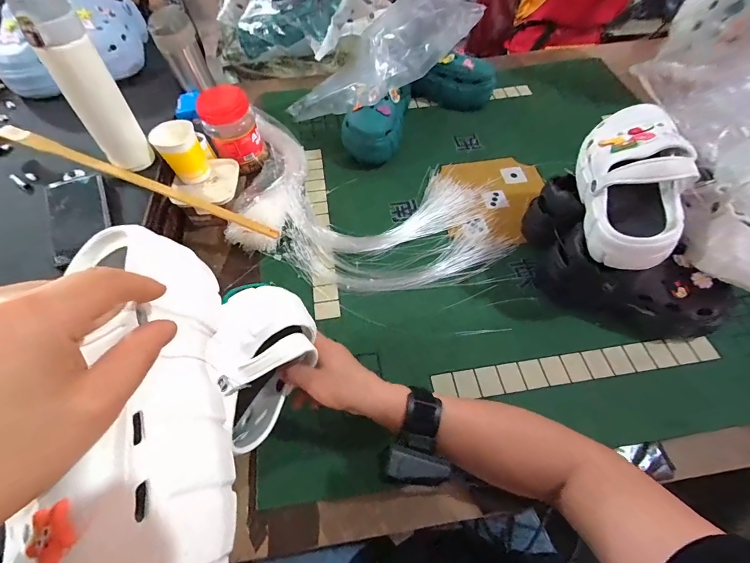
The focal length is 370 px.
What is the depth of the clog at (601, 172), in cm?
48.5
